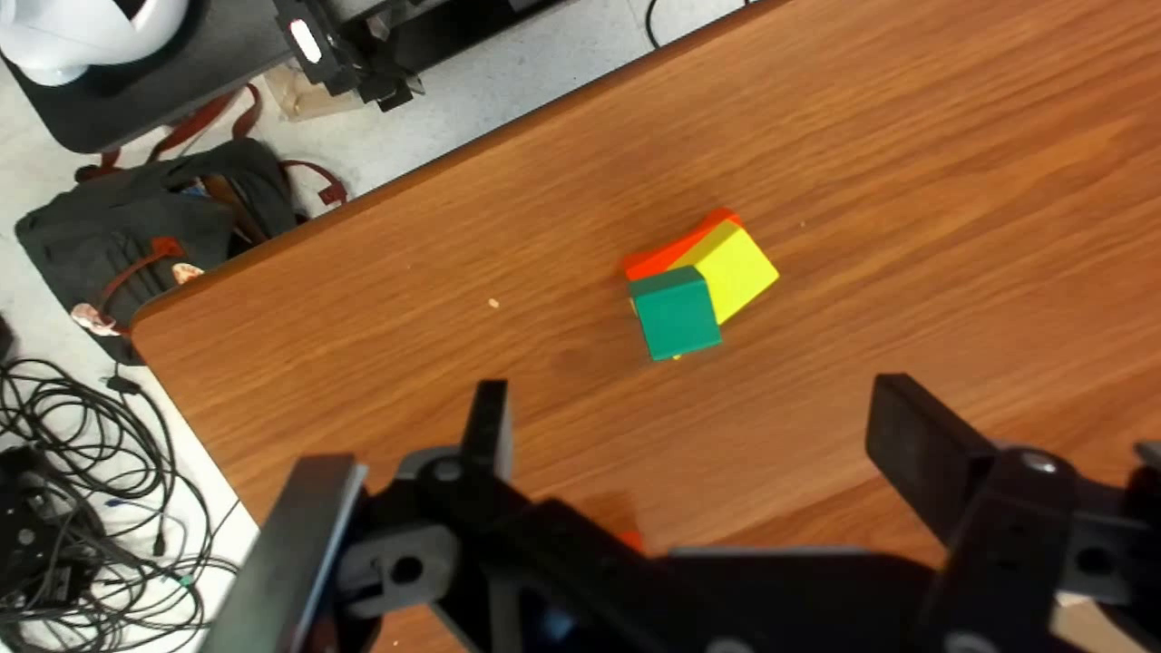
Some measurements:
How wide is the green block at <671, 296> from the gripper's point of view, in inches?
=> Something like 1.1 inches.
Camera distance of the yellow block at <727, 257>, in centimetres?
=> Depth: 28.6 centimetres.
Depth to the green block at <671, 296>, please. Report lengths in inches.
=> It's 10.2 inches away.
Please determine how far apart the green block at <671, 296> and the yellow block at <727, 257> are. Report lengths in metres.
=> Best guess: 0.043 metres.
